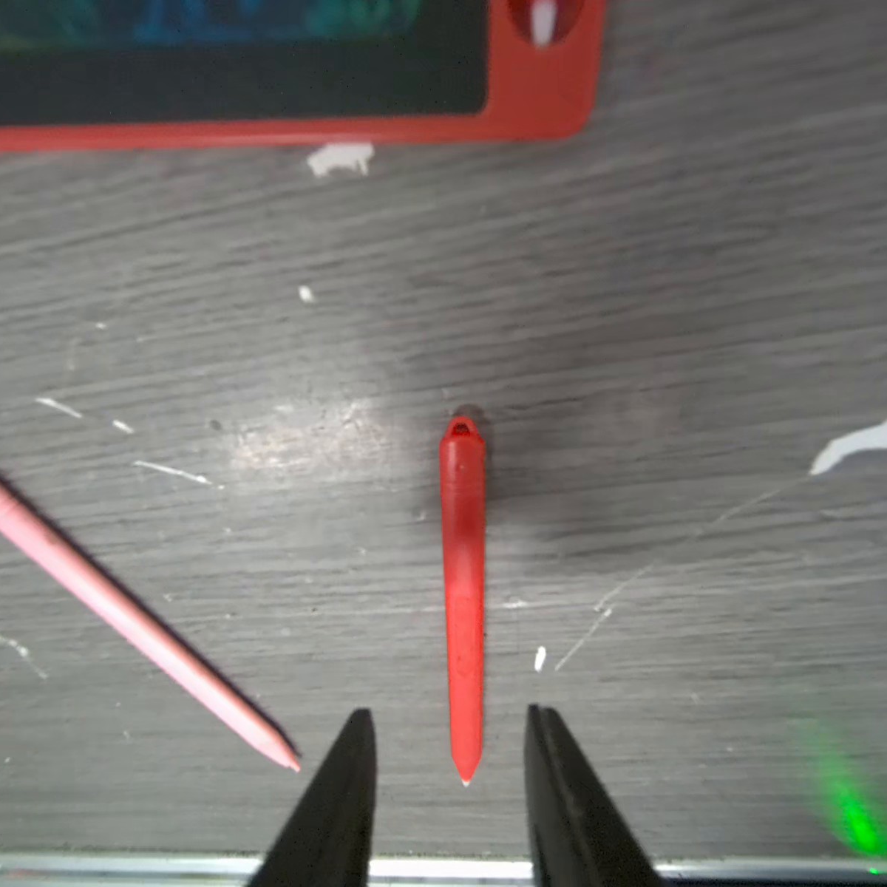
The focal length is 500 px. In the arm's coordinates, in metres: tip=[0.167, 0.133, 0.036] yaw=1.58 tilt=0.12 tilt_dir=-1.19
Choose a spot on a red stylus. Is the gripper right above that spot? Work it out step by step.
Red stylus: pixel (465, 598)
Going straight down, the gripper lands at: (487, 615)
Offset right in the picture: about -0.005 m
Offset up in the picture: about 0.006 m
Picture right, in the arm's axes = (cos(yaw), sin(yaw)) = (cos(1.58), sin(1.58)) = (-0.009, 1.000)
Picture up, in the arm's axes = (-sin(yaw), cos(yaw)) = (-1.000, -0.009)
Move = offset right * picture right + offset up * picture up = -0.005 * (-0.009, 1.000) + 0.006 * (-1.000, -0.009) = (-0.006, -0.005) m
Goal = tip + move = (0.167, 0.133) + (-0.006, -0.005) = (0.161, 0.128) m
Distance to move = sqrt((-0.006)^2 + (-0.005)^2) = 0.008 m
Lined up (within 0.02 m)? 0.008 < 0.02, so yes
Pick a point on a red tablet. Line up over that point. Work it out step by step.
Red tablet: pixel (160, 137)
Going straight down, the gripper lands at: (487, 615)
Offset right in the picture: about -0.052 m
Offset up in the picture: about 0.091 m
Picture right, in the arm's axes = (cos(yaw), sin(yaw)) = (cos(1.58), sin(1.58)) = (-0.009, 1.000)
Picture up, in the arm's axes = (-sin(yaw), cos(yaw)) = (-1.000, -0.009)
Move = offset right * picture right + offset up * picture up = -0.052 * (-0.009, 1.000) + 0.091 * (-1.000, -0.009) = (-0.091, -0.053) m
Goal = tip + move = (0.167, 0.133) + (-0.091, -0.053) = (0.076, 0.080) m
Distance to move = sqrt((-0.091)^2 + (-0.053)^2) = 0.105 m
Lined up before the move (within 0.02 m)? 0.105 >= 0.02, so no
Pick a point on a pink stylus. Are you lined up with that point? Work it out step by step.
Pink stylus: pixel (115, 605)
Going straight down, the gripper lands at: (487, 615)
Offset right in the picture: about -0.097 m
Offset up in the picture: about -0.008 m, after correcting for the viewing angle (in raw pixels, the point is above the landing spot)
Picture right, in the arm's axes = (cos(yaw), sin(yaw)) = (cos(1.58), sin(1.58)) = (-0.009, 1.000)
Picture up, in the arm's axes = (-sin(yaw), cos(yaw)) = (-1.000, -0.009)
Move = offset right * picture right + offset up * picture up = -0.097 * (-0.009, 1.000) + (-0.008) * (-1.000, -0.009) = (0.009, -0.097) m
Goal = tip + move = (0.167, 0.133) + (0.009, -0.097) = (0.176, 0.036) m
Distance to move = sqrt(0.009^2 + (-0.097)^2) = 0.097 m
Lined up (within 0.02 m)? 0.097 >= 0.02, so no
